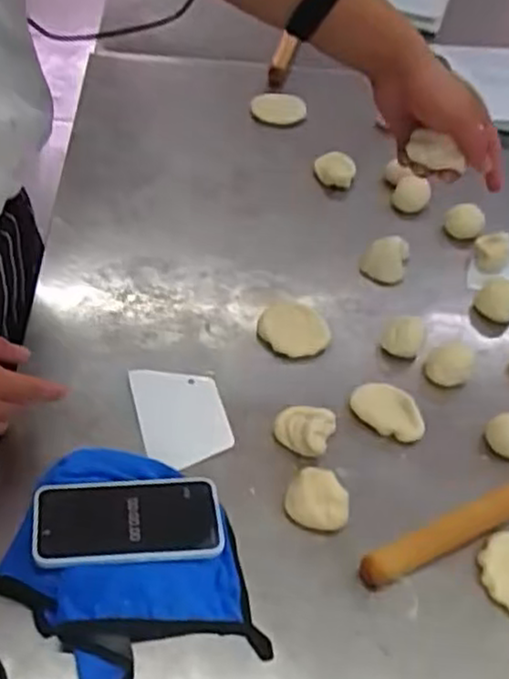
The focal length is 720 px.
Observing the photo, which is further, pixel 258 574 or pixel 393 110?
pixel 393 110

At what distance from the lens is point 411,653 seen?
578 millimetres

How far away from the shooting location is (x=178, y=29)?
1135mm

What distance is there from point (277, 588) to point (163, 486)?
0.13 meters

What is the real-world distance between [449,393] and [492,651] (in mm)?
281

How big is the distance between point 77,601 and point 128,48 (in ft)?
3.10

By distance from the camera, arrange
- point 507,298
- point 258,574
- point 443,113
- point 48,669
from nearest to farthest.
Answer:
point 48,669 → point 258,574 → point 443,113 → point 507,298

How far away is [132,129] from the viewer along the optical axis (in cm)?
102.3

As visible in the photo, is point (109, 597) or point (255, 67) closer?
point (109, 597)

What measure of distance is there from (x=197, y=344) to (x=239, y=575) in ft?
0.91

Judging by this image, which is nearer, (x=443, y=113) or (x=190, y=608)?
(x=190, y=608)

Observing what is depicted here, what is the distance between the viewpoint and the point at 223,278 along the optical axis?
0.86m

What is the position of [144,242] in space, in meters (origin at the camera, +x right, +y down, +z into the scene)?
(-0.134, -0.115, 0.879)

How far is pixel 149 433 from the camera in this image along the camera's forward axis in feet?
2.22

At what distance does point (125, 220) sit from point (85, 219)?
0.05 m

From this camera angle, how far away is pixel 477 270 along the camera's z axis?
0.95m

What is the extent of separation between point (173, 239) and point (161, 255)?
0.03 m

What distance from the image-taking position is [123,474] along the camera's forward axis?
0.62 metres

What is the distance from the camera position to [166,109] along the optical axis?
3.753 feet

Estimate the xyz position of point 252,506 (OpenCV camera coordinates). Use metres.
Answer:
(-0.002, 0.154, 0.658)

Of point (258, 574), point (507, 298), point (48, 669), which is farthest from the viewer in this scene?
point (507, 298)

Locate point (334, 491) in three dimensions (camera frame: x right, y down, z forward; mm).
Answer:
(69, 134, 632)

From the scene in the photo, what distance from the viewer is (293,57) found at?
115.6 cm
